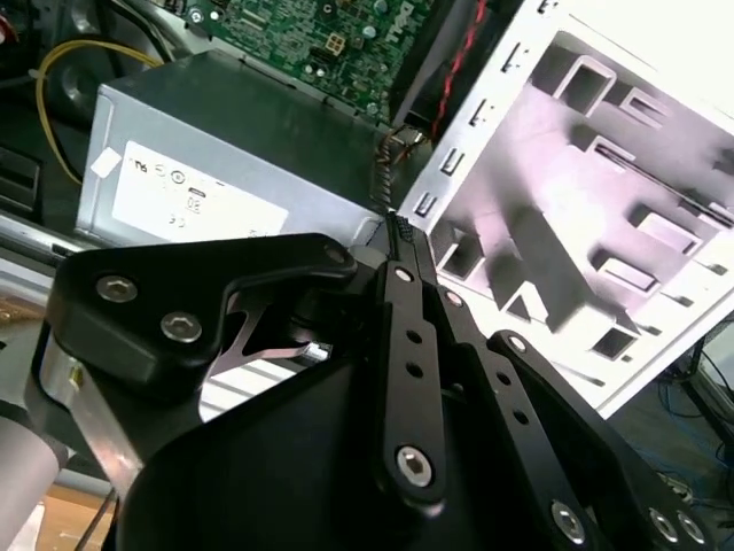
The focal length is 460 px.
The camera sees the spot at pixel [483, 162] at a depth of 35.5 cm.
The camera is separated from the spot at pixel [685, 251] by 37.5 cm.
Between the spot at pixel [561, 397] and the spot at pixel [451, 467], the one more in the foreground is the spot at pixel [451, 467].
The straight-line distance between the spot at pixel [483, 162] and the spot at pixel [499, 302] is 11.8 cm.
The spot at pixel [709, 26] sits 30.3 cm from the camera.
From the viewpoint of this photo, the spot at pixel [116, 379] is 7.2 cm away.
Along the camera's viewing axis, the spot at pixel [499, 302] is 38.6 cm out.
The estimated distance from the spot at pixel [685, 251] to the spot at pixel [451, 467] is 39.5 cm.
